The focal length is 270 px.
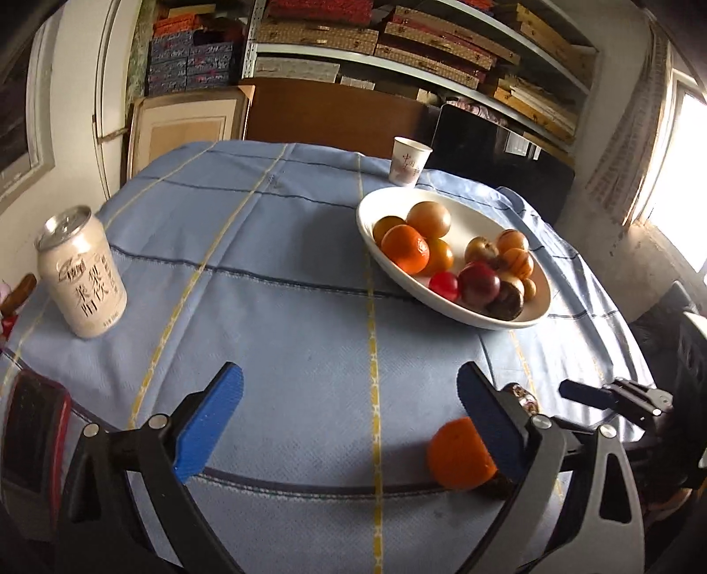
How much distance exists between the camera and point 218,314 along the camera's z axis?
0.642 ft

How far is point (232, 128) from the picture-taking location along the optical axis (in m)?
0.980

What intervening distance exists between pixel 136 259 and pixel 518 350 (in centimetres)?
39.8

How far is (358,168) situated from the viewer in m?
0.494

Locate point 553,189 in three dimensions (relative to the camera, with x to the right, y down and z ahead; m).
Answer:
(1.205, -0.606, 1.196)

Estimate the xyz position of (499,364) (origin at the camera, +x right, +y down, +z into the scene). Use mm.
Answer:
(138, 67, 217)

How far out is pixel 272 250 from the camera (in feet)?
0.862

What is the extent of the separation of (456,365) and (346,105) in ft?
4.056

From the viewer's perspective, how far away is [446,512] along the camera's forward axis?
12.0cm

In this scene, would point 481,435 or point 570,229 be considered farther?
point 570,229

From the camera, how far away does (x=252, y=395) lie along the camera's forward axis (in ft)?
0.519

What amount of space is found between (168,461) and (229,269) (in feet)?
0.669

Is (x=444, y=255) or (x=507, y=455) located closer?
(x=507, y=455)

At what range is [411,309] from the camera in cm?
24.4

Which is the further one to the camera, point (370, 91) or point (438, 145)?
point (438, 145)

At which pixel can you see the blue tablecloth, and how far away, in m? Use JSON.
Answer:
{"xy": [283, 318], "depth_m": 0.207}

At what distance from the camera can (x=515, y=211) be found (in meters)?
0.556

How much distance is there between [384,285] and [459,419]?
14.8 centimetres
